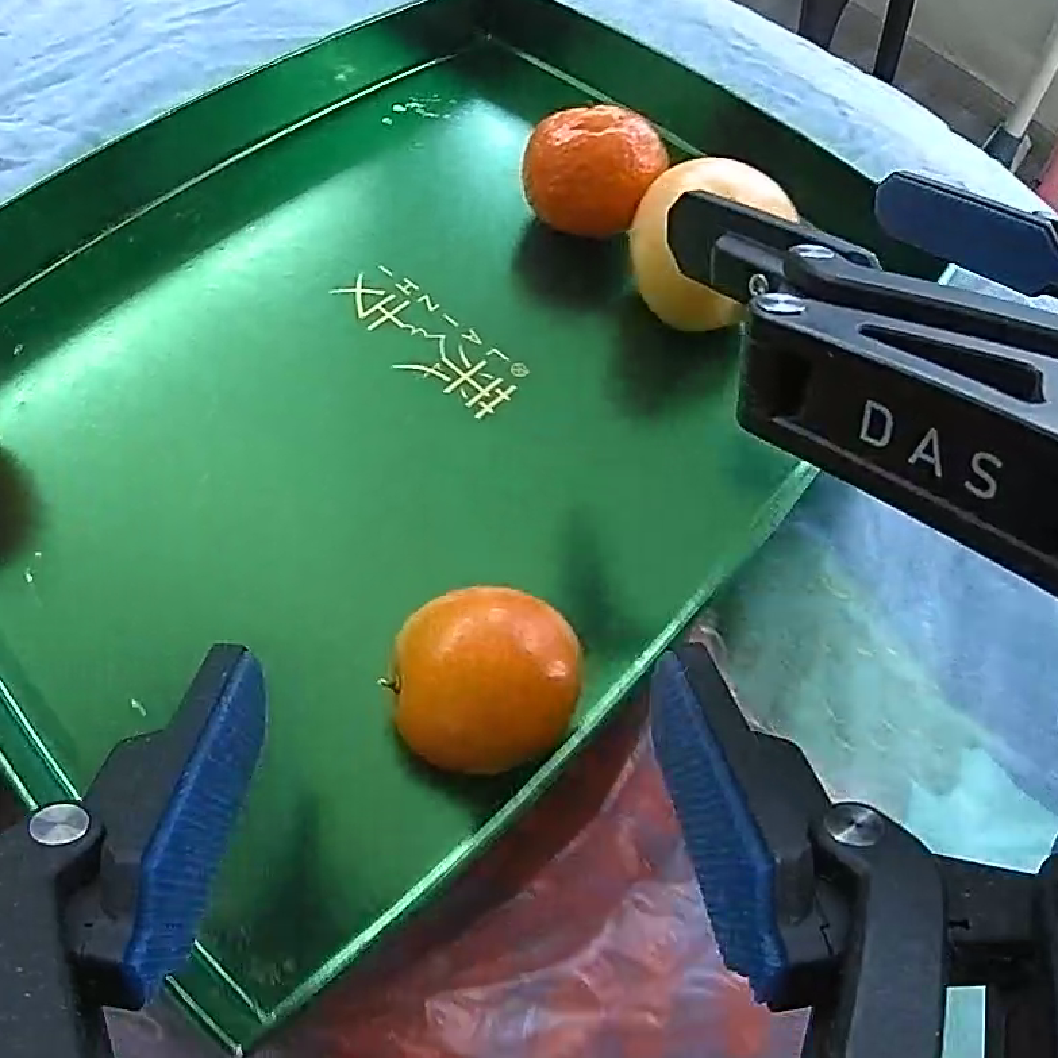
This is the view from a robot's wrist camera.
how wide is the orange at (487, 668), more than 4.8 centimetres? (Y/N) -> N
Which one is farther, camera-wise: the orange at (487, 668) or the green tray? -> The green tray
